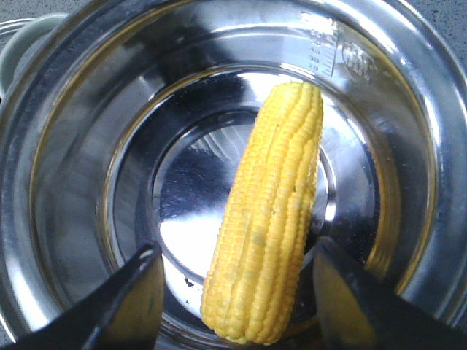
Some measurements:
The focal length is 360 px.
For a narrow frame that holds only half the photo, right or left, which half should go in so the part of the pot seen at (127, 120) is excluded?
Right
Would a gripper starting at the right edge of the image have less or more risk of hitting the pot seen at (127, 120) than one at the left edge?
Less
